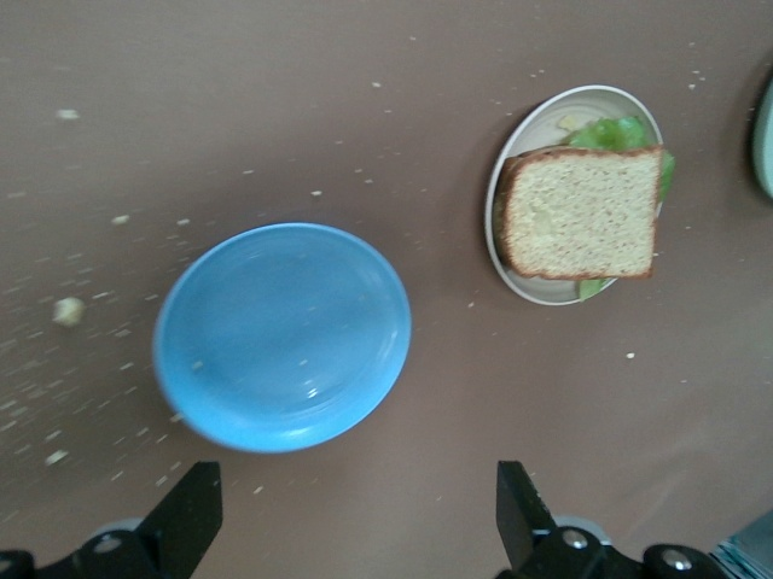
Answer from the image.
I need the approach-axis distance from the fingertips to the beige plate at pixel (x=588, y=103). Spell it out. twenty-six centimetres
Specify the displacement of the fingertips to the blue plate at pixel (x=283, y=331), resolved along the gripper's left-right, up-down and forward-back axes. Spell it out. left: eight centimetres, up: one centimetre and forward: twenty-two centimetres
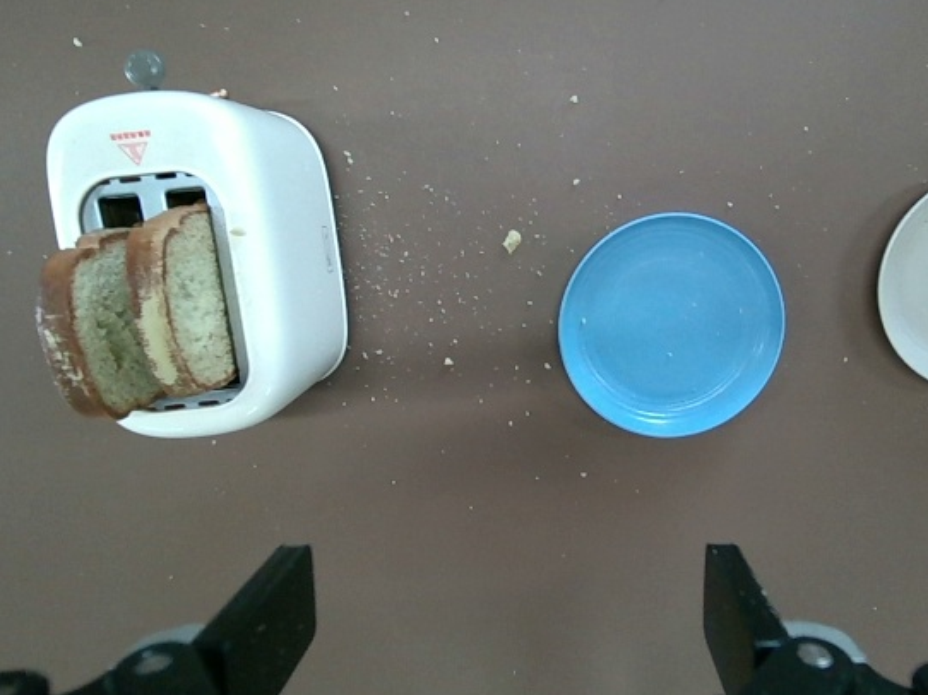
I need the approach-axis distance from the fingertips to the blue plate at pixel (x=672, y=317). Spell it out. forty-three centimetres
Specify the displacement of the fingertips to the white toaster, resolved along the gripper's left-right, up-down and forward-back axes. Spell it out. left: twenty-five centimetres, up: thirteen centimetres and forward: twenty-five centimetres
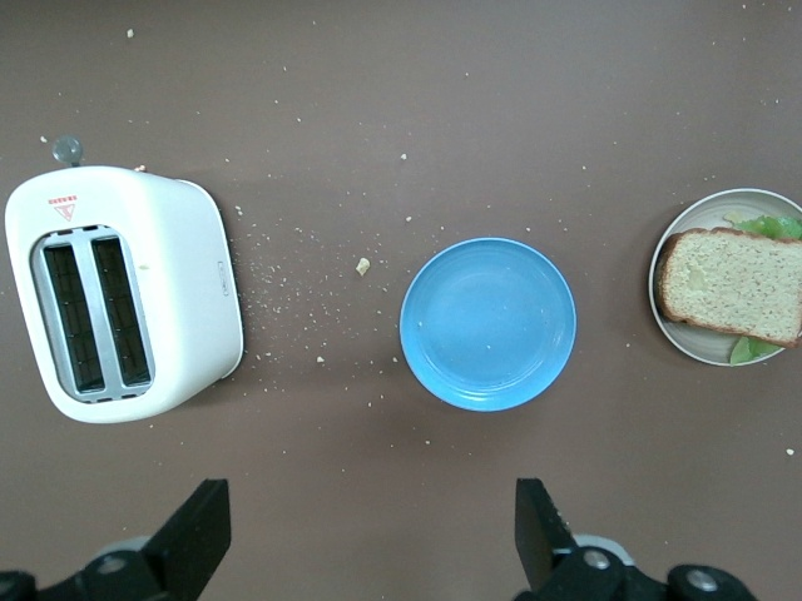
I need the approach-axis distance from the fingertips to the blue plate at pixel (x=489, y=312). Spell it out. forty centimetres
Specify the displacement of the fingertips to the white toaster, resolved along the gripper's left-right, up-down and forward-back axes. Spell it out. left: twenty-four centimetres, up: eight centimetres and forward: twenty-seven centimetres
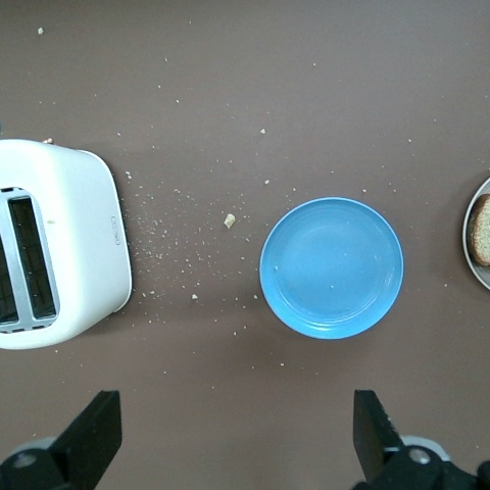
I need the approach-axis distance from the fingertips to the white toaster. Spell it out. twenty-seven centimetres
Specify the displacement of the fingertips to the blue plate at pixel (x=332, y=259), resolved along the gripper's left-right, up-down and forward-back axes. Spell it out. right: eleven centimetres, up: one centimetre and forward: forty centimetres
